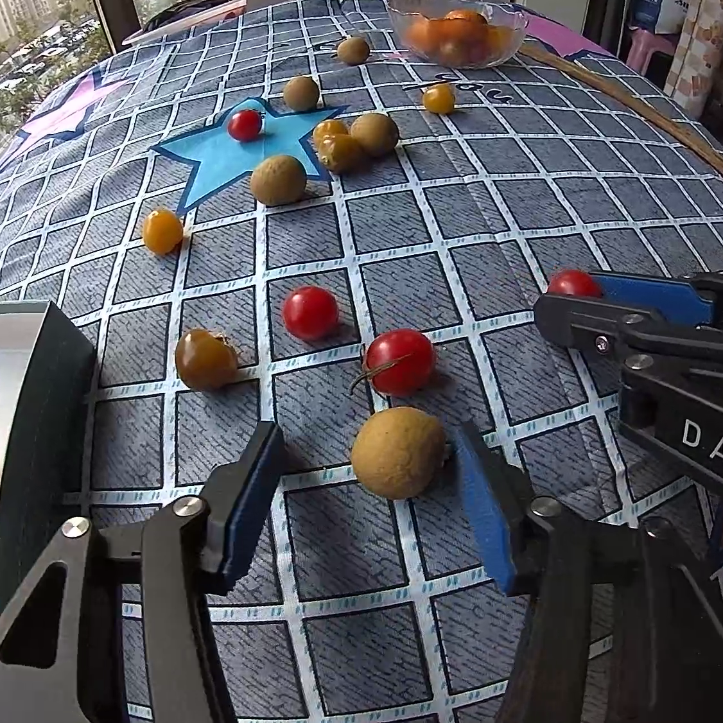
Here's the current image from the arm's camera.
**Determine whether the brown longan at <398, 452> is wider than 6.2 cm. Reply YES or NO.**
NO

**Report the depth value at the brown longan at <398, 452>. Use centimeters. Roughly is fine. Reply in plain English.**
Roughly 10 cm.

